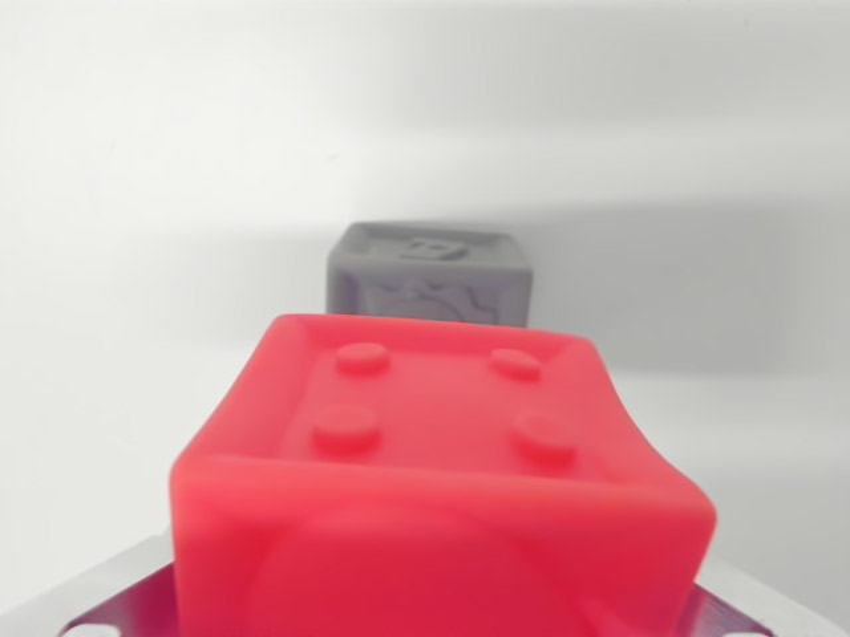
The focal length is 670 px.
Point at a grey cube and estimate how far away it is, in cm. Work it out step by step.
Pixel: (388, 268)
Edges: (328, 265), (532, 280)
Apparent size = √((532 − 328)² + (280 − 265)²) = 205 px
Real size ≈ 5.4 cm
Depth = focal length × real size / apparent size = 670 × 5.4 / 205 = 17.6 cm
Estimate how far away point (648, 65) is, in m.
0.210
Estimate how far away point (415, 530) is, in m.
0.073
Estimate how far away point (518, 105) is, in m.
0.213
